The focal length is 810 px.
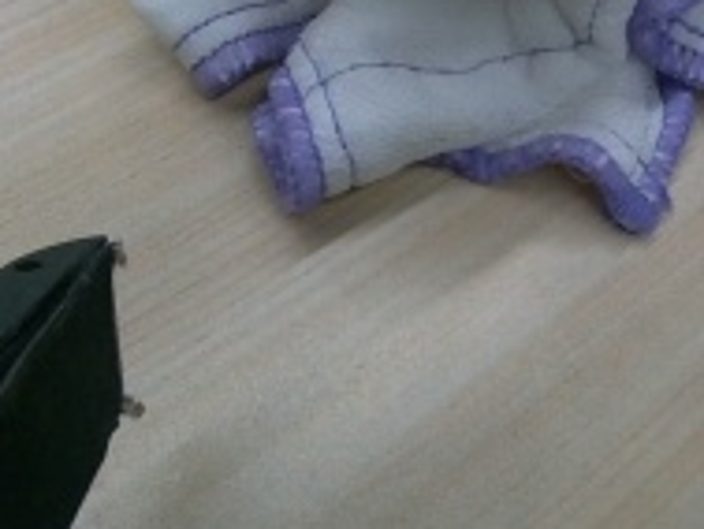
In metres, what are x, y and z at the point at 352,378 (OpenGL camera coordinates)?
(0.000, -0.018, -0.129)

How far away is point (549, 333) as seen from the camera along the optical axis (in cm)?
13.3

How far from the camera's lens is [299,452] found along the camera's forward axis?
0.405 feet

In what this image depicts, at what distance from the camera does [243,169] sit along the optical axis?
5.72 inches

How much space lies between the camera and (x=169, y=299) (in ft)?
0.44

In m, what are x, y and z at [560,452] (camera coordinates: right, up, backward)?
(0.032, -0.028, -0.124)

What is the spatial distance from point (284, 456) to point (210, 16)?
0.09 meters

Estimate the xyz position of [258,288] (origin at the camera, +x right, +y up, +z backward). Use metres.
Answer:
(-0.015, -0.004, -0.135)

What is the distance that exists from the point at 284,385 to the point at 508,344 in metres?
0.04

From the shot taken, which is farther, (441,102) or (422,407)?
(441,102)

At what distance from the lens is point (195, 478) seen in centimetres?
12.1

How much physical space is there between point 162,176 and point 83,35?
3.8 cm

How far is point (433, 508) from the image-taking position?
12.0 cm

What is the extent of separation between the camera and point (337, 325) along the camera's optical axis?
0.13 meters

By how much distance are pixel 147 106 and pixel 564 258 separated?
0.08 meters

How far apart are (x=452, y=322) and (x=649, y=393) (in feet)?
0.11

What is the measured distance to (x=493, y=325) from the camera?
133 mm

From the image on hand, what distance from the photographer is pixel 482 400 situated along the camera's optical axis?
5.02 inches

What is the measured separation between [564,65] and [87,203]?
88 mm
